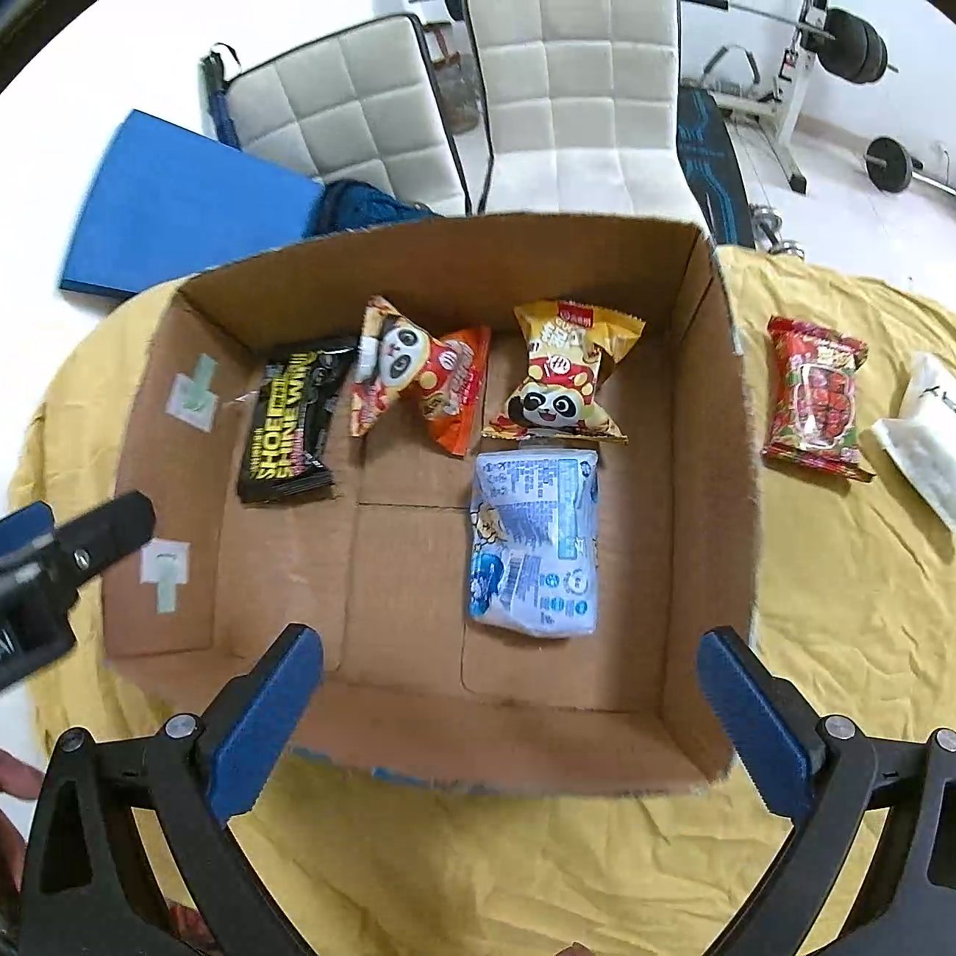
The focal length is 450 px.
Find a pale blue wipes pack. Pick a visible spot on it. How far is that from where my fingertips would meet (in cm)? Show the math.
Where the fingertips would meet: at (511, 623), depth ≈ 12.9 cm
Pale blue wipes pack: at (534, 545), depth ≈ 21.8 cm
Ahead = object depth - fingertip depth = 21.8 - 12.9 = 8.9 cm
Right of the fingertips ≈ 1.2 cm
Down from the fingertips ≈ -1.4 cm
Total distance = sqrt(ahead^2 + right^2 + down^2) = sqrt(8.9^2 + 1.2^2 + (-1.4)^2) = 9.1 cm
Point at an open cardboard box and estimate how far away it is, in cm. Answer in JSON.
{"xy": [726, 471], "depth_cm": 17.5}
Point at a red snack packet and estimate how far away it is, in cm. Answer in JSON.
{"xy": [818, 398], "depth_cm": 24.1}
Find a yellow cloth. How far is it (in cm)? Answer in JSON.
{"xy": [880, 662], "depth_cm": 21.6}
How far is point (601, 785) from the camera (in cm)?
14.3
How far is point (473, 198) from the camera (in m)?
0.723
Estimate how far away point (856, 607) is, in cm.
22.8
